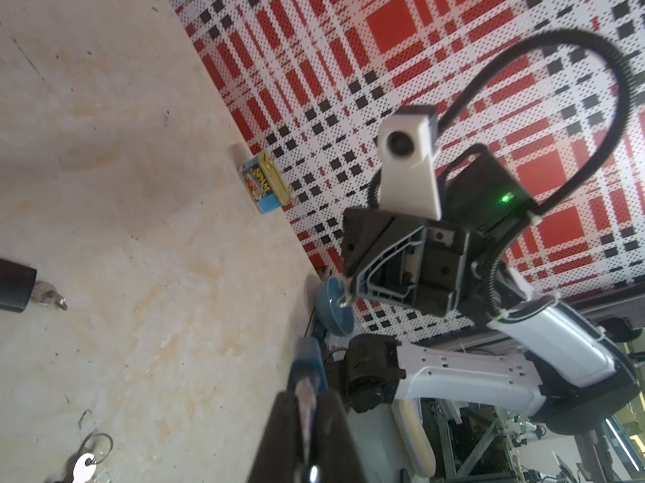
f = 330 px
Suppose a fan blew on the black padlock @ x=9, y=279 from the side that faces away from the centre of the picture. Which way would it get pushed, left or right?
[A] left
[B] right
=> [B]
If the gripper pushed the key @ x=84, y=467 sideways away from itself, which way would the key @ x=84, y=467 slide, left or right, from the camera's view?
[A] left
[B] right
=> [A]
For the black padlock to stay on its side of the gripper but get farther away, must it move right or left in the camera's view?
[A] left
[B] right
=> [A]
